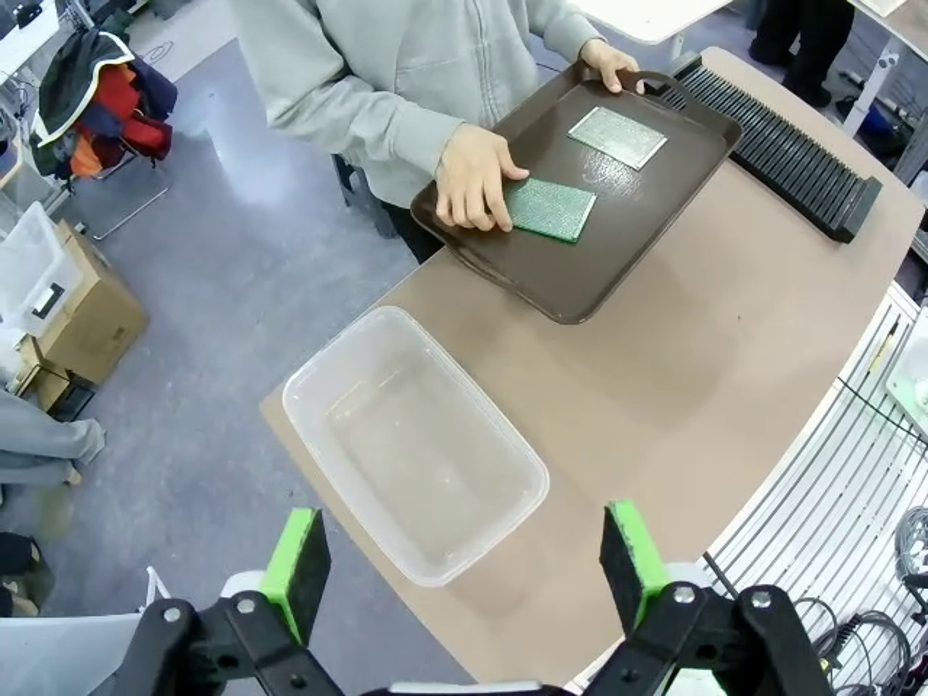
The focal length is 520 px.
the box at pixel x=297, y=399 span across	21.5 cm
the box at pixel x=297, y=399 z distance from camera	67.3 cm
